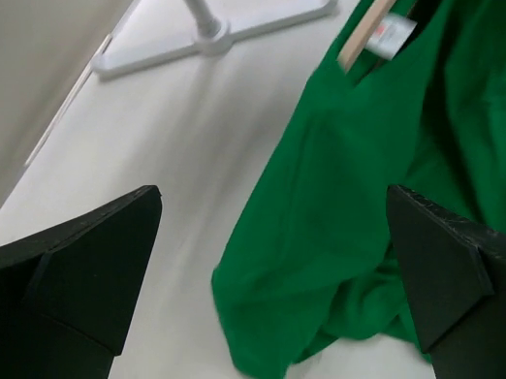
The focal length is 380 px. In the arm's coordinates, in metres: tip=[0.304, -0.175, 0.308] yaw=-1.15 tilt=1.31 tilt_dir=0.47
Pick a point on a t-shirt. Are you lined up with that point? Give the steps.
T-shirt: pixel (428, 119)
Where the gripper would land, going straight down: (334, 272)
Gap right in the picture ≈ 0.122 m
Gap up in the picture ≈ 0.165 m
Picture right, in the arm's axes = (cos(yaw), sin(yaw)) = (cos(-1.15), sin(-1.15)) = (0.408, -0.913)
Picture up, in the arm's axes = (-sin(yaw), cos(yaw)) = (0.913, 0.408)
Move = gap right × picture right + gap up × picture up = 0.122 × (0.408, -0.913) + 0.165 × (0.913, 0.408) = (0.200, -0.044) m
Goal = tip + move = (0.304, -0.175) + (0.200, -0.044) = (0.504, -0.219) m
Distance to move = √(0.200² + (-0.044)²) = 0.205 m
Lined up (within 0.02 m)? 0.205 ≥ 0.02, so no
